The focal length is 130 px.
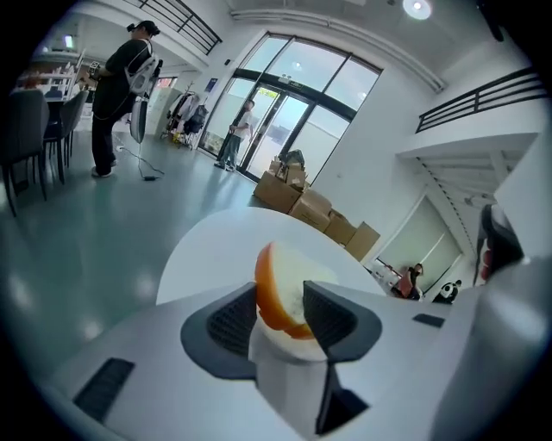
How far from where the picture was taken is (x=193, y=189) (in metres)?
1.616

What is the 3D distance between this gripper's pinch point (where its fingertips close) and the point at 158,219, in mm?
1368

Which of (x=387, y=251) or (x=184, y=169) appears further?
(x=387, y=251)

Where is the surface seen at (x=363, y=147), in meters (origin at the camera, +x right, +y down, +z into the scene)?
(1.794, -1.514, 2.231)

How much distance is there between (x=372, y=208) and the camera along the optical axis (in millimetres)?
2512

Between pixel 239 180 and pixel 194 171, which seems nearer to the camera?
pixel 194 171

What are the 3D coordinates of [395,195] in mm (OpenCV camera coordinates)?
(2610, -532, 2285)

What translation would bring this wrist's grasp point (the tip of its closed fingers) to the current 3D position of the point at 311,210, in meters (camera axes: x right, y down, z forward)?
(0.489, -0.189, 1.746)

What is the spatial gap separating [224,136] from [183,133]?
3.583ft

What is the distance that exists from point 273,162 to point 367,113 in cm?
235.6

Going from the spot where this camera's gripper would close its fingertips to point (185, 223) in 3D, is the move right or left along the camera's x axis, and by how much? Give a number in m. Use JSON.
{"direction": "left", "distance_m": 0.894}

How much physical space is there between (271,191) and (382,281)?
11.824 ft

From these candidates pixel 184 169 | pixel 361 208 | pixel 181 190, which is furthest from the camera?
pixel 361 208

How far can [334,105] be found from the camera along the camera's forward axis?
7.411 ft

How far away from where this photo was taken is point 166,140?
260.0 centimetres

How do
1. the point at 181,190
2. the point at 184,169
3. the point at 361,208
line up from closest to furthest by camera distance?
the point at 181,190 < the point at 184,169 < the point at 361,208

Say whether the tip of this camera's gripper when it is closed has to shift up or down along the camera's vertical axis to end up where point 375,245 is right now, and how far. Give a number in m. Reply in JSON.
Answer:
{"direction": "down", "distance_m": 0.580}

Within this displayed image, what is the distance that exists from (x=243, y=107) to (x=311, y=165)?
238.7cm

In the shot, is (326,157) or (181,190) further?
(326,157)

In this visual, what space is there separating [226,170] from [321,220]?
2.560m

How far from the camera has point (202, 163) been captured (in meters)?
2.599

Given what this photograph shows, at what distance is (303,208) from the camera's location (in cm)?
186.7

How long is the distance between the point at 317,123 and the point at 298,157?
1.148 metres

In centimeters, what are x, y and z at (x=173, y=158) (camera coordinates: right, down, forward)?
(-205.4, -121.1, 203.9)

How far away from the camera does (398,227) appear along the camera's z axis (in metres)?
2.437

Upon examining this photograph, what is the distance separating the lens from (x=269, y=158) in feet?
10.048

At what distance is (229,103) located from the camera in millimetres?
2754
